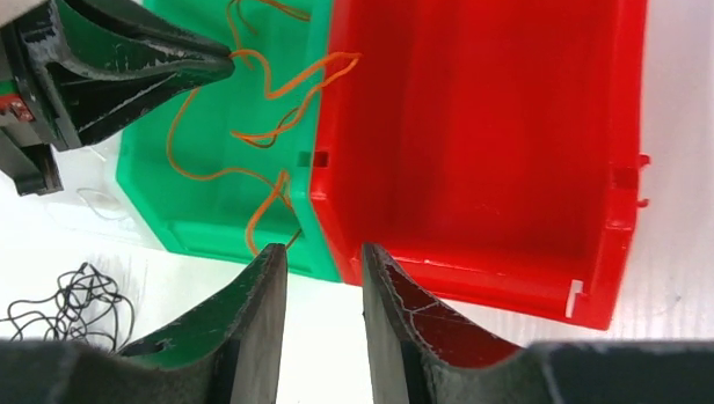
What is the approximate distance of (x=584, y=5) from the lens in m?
0.251

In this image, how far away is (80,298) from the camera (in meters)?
0.377

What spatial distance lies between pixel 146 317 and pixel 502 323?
0.241 metres

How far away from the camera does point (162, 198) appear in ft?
0.926

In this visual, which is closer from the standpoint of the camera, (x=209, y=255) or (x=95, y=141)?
(x=95, y=141)

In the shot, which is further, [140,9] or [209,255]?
[209,255]

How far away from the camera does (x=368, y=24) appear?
0.229 meters

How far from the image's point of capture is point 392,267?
0.387 ft

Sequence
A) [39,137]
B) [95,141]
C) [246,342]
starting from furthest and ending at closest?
[95,141] → [39,137] → [246,342]

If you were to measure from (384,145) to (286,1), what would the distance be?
0.122m

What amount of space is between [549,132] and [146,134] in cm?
21.1

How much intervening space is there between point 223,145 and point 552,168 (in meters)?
0.199

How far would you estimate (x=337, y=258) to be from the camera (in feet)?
0.783

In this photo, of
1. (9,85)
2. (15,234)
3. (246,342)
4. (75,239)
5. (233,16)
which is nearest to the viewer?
(246,342)

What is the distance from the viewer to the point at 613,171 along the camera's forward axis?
0.565 feet

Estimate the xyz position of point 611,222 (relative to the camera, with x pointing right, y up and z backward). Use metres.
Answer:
(0.084, -0.007, -0.171)

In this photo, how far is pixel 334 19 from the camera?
218 millimetres

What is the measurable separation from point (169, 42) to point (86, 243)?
0.817 ft

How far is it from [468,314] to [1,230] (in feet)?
1.345

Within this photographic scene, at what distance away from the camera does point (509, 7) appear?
26.6cm

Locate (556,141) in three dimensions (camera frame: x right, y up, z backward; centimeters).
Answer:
(9.8, 3.0, -25.1)

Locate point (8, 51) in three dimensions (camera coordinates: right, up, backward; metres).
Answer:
(-0.090, 0.039, -0.123)

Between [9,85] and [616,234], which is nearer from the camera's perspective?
[9,85]
